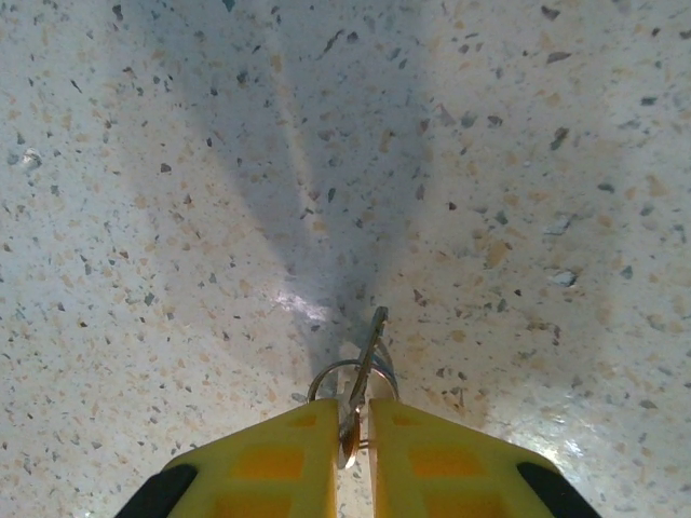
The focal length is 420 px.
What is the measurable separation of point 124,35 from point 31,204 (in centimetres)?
5.4

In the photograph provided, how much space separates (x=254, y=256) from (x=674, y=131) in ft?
0.287

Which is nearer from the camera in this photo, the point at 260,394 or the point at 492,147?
the point at 492,147

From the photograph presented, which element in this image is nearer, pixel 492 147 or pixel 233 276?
pixel 492 147

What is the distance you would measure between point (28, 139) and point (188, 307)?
0.061m

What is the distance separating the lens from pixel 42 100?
10.6cm

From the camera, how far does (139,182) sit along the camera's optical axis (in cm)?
10.4

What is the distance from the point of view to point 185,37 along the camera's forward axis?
93 millimetres

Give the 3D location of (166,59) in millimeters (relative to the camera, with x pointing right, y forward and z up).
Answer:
(-41, 95, 46)

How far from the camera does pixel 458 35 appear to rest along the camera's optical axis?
0.079 m

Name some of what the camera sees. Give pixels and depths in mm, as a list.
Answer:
- thin silvery key (364, 362): 98 mm

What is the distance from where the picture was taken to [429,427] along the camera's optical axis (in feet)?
0.249

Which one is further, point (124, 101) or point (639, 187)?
point (124, 101)

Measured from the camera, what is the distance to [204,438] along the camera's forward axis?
0.119 m

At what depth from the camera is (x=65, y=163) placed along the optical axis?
109 millimetres

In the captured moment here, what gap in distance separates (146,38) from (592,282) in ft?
0.360

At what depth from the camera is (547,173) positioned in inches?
3.18

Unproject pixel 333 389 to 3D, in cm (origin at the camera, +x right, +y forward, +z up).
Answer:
(-0.3, 10.4, -3.1)
